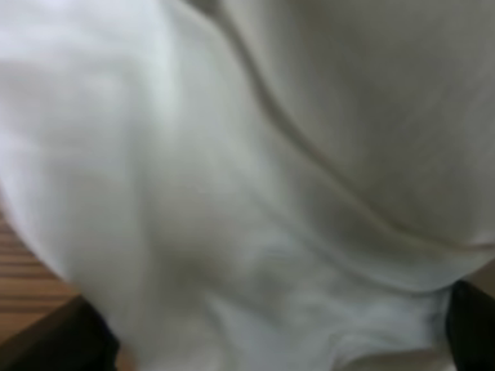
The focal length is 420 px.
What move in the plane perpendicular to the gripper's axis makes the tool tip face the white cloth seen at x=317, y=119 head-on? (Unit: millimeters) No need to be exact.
8 right; 32 up

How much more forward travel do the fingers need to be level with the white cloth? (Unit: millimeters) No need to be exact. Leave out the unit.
31

